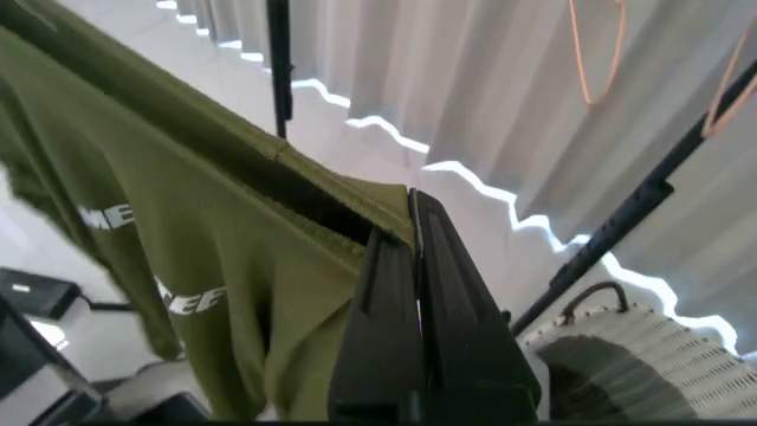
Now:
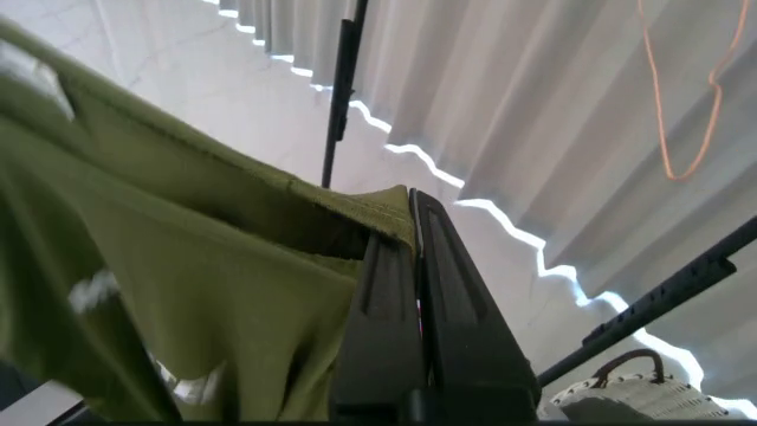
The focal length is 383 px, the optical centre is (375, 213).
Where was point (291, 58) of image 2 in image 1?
[239, 44]
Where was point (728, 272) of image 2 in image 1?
[666, 193]
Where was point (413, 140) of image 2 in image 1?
[373, 111]
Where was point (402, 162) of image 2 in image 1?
[367, 134]
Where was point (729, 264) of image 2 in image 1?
[667, 185]
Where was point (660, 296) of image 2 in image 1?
[611, 227]
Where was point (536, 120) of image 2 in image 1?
[489, 74]
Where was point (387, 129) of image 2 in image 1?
[346, 105]
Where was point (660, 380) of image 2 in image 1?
[625, 309]
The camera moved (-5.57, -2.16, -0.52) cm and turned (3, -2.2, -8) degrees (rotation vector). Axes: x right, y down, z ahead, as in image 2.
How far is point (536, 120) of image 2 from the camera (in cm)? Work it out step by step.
Match in image 1: (489, 74)
Lens distortion: small
Corrected for the turn = (489, 74) rotated by (-3, 2.2, 8) degrees = (520, 113)
Disparity in x = 520 - 536 = -16 px
Pixels from centre = 520 - 375 = 145 px
Depth = (focal length * move right - pixels from centre * move ahead) / disparity = (383 * (-5.57) - 145 * (-0.52)) / (-16) = (-2133.31 - (-75.4)) / (-16) = -2057.91 / (-16) = 128.6 cm
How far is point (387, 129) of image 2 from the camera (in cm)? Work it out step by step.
Match in image 1: (346, 105)
Lens distortion: small
Corrected for the turn = (346, 105) rotated by (-3, 2.2, 8) degrees = (375, 125)
Disparity in x = 375 - 387 = -12 px
Pixels from centre = 375 - 375 = 0 px
Depth = (focal length * move right - pixels from centre * move ahead) / disparity = (383 * (-5.57) - 0 * (-0.52)) / (-12) = (-2133.31 - 0) / (-12) = -2133.31 / (-12) = 177.8 cm
